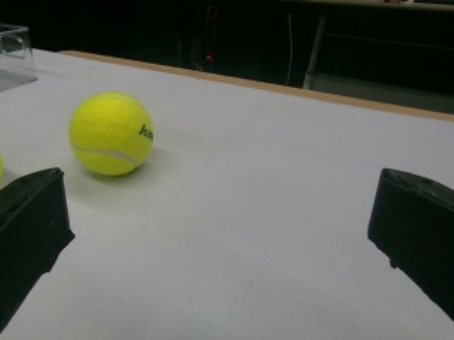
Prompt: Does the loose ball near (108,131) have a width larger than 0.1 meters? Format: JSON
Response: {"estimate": false}

